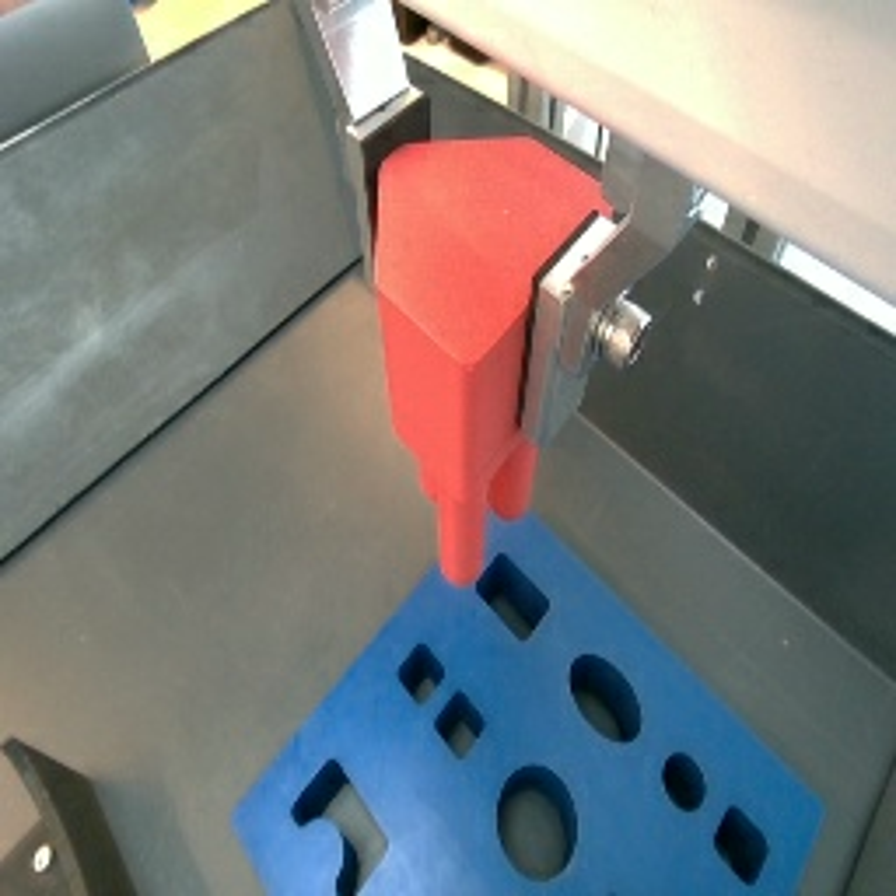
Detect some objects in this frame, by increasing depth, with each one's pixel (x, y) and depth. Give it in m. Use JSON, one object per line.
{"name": "black metal bracket", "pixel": [71, 848], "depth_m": 0.291}
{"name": "blue board with holes", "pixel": [519, 729], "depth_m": 0.313}

